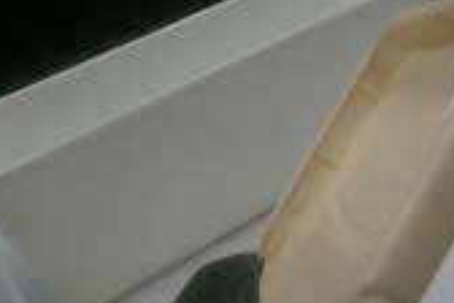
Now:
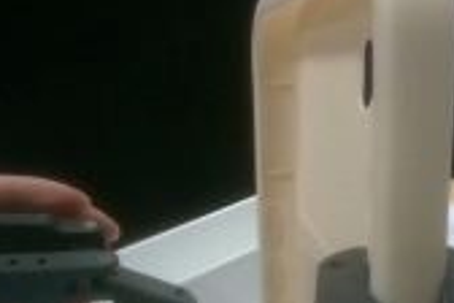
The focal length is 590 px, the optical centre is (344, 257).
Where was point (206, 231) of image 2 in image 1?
[142, 59]
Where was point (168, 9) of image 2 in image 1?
out of view
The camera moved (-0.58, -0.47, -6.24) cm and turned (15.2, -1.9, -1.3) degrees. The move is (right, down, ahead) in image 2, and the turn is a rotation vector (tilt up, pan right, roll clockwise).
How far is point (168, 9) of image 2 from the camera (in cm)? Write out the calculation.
In image 1: out of view, so can't triangulate
Depth: about 89.5 cm
